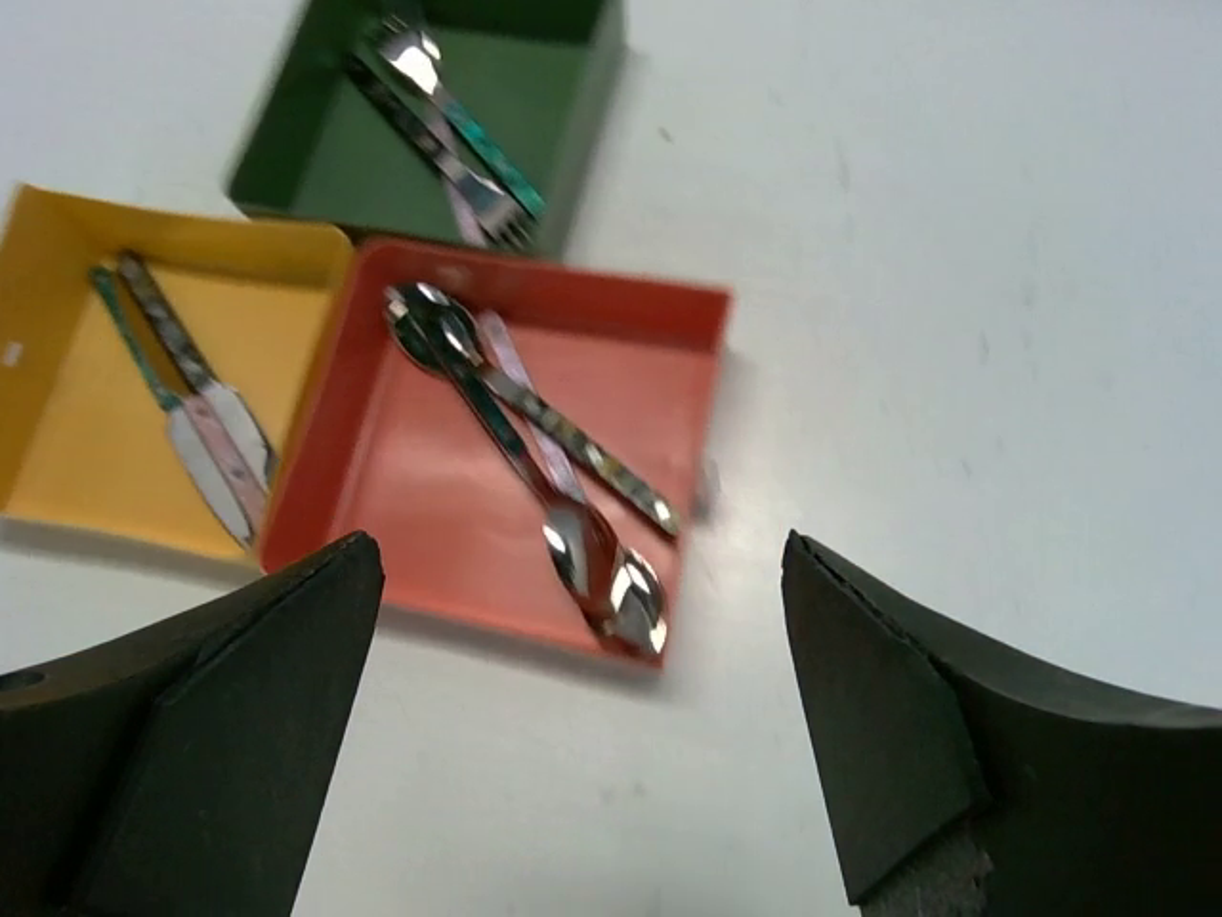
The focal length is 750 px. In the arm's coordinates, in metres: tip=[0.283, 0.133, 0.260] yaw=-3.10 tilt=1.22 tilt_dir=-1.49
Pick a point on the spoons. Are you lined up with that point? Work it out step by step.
Spoons: at (556, 480)
Spot straight below the gripper: (644, 654)
Offset right in the picture: about -0.046 m
Offset up in the picture: about 0.091 m
Picture right, in the arm's axes = (cos(yaw), sin(yaw)) = (cos(-3.10), sin(-3.10)) = (-0.999, -0.042)
Picture up, in the arm's axes = (-sin(yaw), cos(yaw)) = (0.042, -0.999)
Move = offset right * picture right + offset up * picture up = -0.046 * (-0.999, -0.042) + 0.091 * (0.042, -0.999) = (0.050, -0.089) m
New position = tip + move = (0.283, 0.133) + (0.050, -0.089) = (0.333, 0.044) m
Distance to move = sqrt(0.050^2 + (-0.089)^2) = 0.102 m
Lined up (within 0.02 m)? 0.102 >= 0.02, so no
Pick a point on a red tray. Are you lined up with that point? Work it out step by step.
Red tray: at (411, 497)
Spot straight below the gripper: (644, 654)
Offset right in the picture: about -0.128 m
Offset up in the picture: about 0.084 m
Picture right, in the arm's axes = (cos(yaw), sin(yaw)) = (cos(-3.10), sin(-3.10)) = (-0.999, -0.042)
Picture up, in the arm's axes = (-sin(yaw), cos(yaw)) = (0.042, -0.999)
Move = offset right * picture right + offset up * picture up = -0.128 * (-0.999, -0.042) + 0.084 * (0.042, -0.999) = (0.131, -0.079) m
New position = tip + move = (0.283, 0.133) + (0.131, -0.079) = (0.414, 0.054) m
Distance to move = sqrt(0.131^2 + (-0.079)^2) = 0.153 m
Lined up (within 0.02 m)? 0.153 >= 0.02, so no
